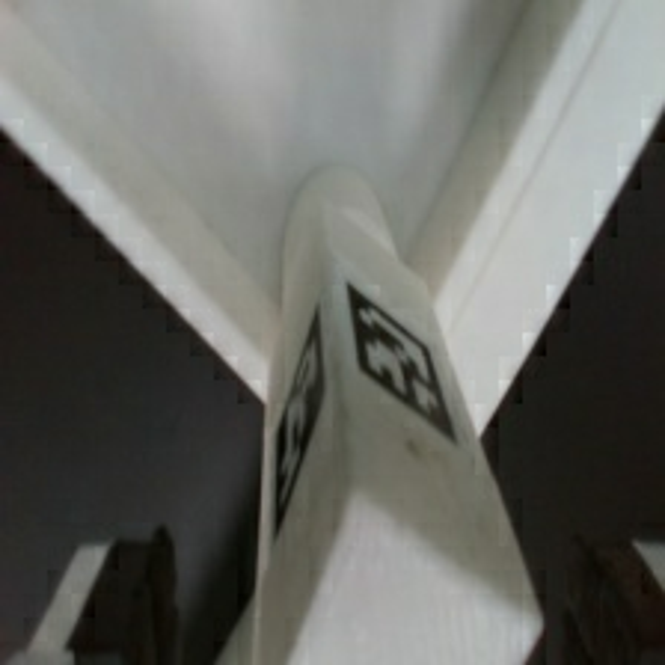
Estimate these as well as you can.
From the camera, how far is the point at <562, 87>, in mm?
Its depth is about 118 millimeters.
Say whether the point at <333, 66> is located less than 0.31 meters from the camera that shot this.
yep
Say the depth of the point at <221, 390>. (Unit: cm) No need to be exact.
Its depth is about 16 centimeters.
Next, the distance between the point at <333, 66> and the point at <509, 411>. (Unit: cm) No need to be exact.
Best guess: 9 centimeters.
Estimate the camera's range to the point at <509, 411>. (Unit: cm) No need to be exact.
Close to 17 centimeters.
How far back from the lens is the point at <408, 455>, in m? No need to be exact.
That's 0.07 meters.
